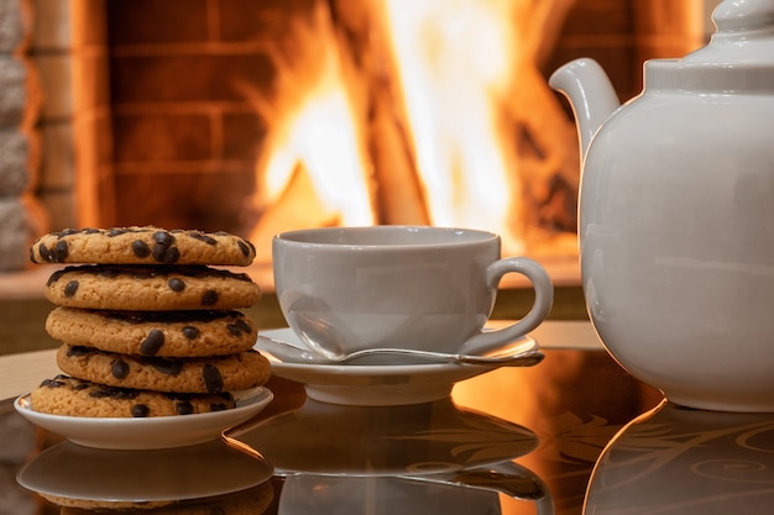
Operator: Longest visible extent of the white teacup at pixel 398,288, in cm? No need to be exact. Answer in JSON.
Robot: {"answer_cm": 12}
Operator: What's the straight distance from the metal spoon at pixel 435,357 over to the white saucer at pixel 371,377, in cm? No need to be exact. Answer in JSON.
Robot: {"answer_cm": 3}
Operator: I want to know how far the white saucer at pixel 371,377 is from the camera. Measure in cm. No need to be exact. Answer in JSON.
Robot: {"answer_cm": 82}
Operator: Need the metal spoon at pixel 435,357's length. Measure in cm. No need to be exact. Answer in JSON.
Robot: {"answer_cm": 13}
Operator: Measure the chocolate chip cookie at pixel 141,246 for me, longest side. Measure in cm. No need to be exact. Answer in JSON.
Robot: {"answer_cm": 9}
